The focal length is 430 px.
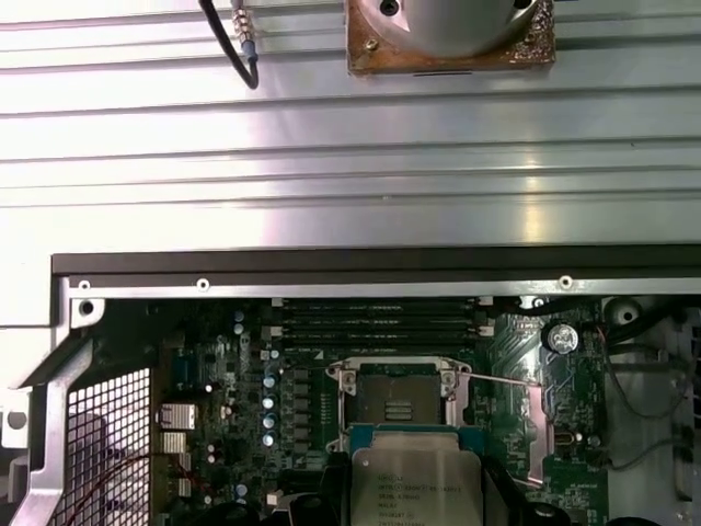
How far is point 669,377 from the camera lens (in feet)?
1.005

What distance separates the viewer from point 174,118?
0.351 meters

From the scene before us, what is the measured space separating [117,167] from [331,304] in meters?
0.212

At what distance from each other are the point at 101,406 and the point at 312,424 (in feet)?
0.449

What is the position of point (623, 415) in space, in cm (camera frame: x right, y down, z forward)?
(19.5, 10.5, 30.6)

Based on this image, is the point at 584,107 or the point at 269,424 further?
the point at 584,107

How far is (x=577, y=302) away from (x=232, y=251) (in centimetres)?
24.6

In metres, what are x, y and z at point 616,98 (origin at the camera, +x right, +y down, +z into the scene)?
(0.201, -0.129, 0.326)

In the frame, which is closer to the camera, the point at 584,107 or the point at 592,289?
the point at 592,289

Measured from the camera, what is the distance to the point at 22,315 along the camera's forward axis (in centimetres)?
17.4

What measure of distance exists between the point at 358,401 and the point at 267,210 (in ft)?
0.527

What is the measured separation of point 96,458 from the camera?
0.755ft

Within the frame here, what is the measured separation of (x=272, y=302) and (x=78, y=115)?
234 mm

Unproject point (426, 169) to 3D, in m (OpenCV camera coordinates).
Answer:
(0.059, -0.077, 0.335)

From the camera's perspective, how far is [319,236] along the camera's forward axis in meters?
0.338

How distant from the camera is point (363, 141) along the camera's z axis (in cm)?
34.0

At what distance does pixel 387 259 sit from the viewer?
163mm

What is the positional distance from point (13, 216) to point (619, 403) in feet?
1.628

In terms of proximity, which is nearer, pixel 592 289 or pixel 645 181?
pixel 592 289

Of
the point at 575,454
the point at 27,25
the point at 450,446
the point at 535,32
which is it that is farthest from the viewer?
the point at 27,25

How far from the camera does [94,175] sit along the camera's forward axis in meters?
0.353

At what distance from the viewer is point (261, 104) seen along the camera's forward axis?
347 mm

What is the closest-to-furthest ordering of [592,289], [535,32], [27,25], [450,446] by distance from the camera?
[450,446], [592,289], [535,32], [27,25]
